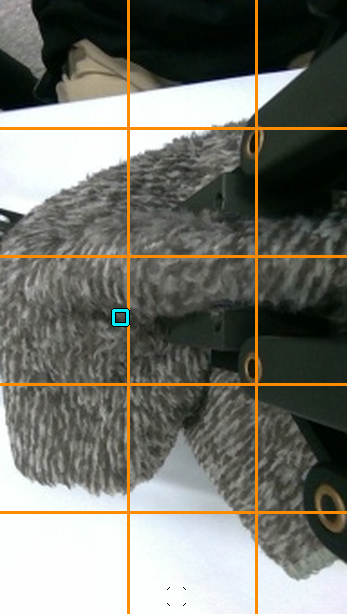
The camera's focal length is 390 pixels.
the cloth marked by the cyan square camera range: 94 mm
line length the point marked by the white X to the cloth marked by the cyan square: 159 mm
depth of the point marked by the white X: 180 mm
